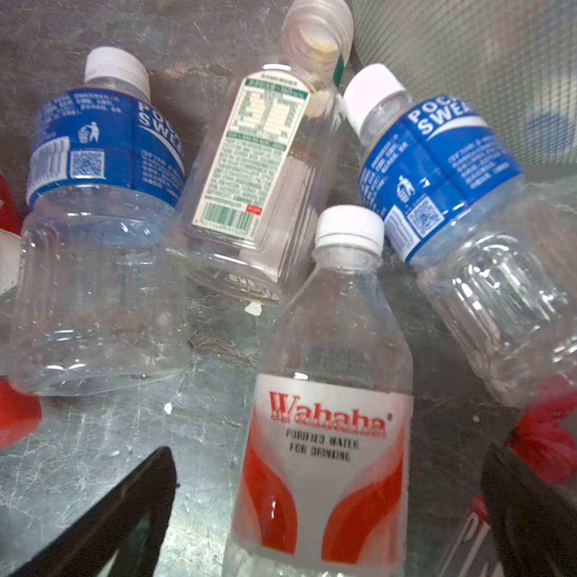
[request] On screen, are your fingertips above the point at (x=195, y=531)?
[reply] yep
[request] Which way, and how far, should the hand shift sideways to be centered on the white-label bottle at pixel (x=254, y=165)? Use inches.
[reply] 1.1 inches left
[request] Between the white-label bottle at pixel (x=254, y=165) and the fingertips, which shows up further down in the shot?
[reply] the fingertips
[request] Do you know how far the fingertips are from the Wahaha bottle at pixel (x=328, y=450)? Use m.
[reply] 0.008 meters
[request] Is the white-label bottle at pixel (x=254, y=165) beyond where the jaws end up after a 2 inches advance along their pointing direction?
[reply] yep
